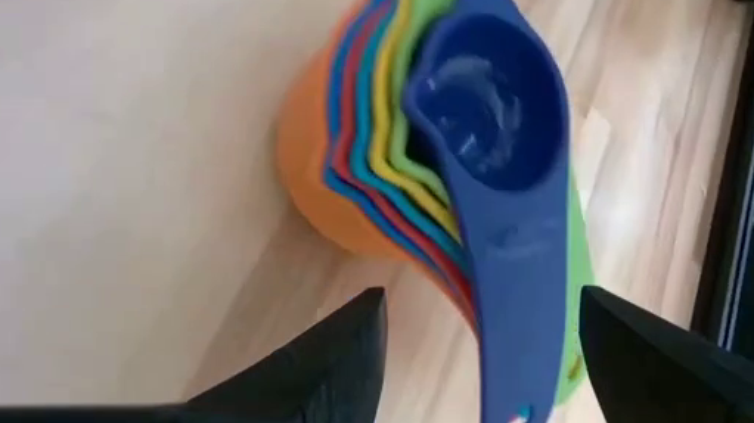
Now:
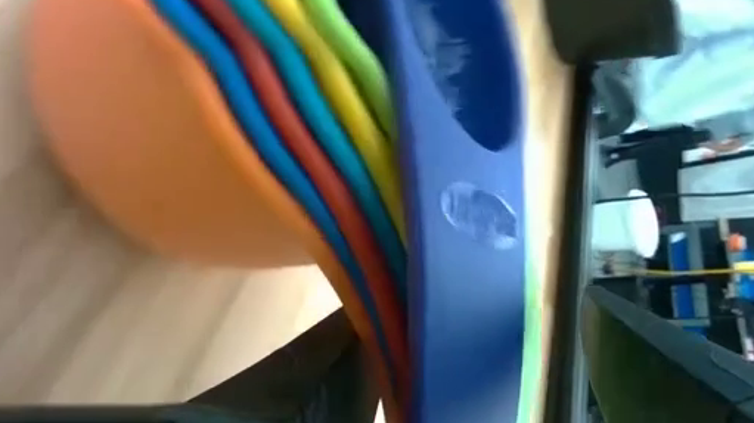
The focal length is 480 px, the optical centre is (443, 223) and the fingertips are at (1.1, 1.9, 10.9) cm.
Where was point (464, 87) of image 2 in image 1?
[516, 141]
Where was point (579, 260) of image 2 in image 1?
[741, 214]
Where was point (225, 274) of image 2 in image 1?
[394, 261]
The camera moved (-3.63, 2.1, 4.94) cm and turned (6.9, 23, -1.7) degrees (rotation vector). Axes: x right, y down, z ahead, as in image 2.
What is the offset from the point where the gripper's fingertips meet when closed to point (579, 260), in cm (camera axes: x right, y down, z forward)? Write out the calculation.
In image 1: (741, 214)
Lens distortion: small
Without the rotation = (741, 214) rotated by (-6.9, -23, 1.7) degrees = (518, 275)
Shift in x = 518 - 579 = -61 px
Pixels from centre = 518 - 443 = 75 px
Depth = (focal length * move right - pixels from centre * move ahead) / shift = (480 * (-3.63) - 75 * 4.94) / (-61) = (-1742.4 - 370.5) / (-61) = -2112.9 / (-61) = 34.6 cm
Right of the camera = (x - centre x) * depth / focal length = (579 - 443) * 34.6 / 480 = 9.8 cm
Down from the camera = (y - centre y) * depth / focal length = (260 - 223) * 34.6 / 480 = 2.7 cm
From the fingertips = (right, down, depth) - fingertips = (9.8, 2.7, 34.6) - (1.1, 1.9, 10.9) = (8.7, 0.8, 23.7) cm
Between the fingers? no
